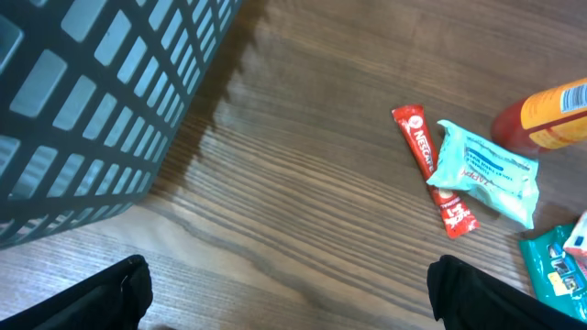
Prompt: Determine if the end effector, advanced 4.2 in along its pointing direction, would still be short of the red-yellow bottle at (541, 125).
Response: yes

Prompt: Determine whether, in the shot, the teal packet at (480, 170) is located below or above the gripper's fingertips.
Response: above

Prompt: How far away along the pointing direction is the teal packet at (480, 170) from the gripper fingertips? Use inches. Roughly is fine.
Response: 8

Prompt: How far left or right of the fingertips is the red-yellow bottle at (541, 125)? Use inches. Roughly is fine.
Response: 9 to the right

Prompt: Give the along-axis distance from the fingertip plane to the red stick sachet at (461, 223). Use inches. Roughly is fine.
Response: 7

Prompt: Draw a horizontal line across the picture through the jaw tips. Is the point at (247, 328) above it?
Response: no

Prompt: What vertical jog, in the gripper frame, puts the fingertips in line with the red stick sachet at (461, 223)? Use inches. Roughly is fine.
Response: 5 down

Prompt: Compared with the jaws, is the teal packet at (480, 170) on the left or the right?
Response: right

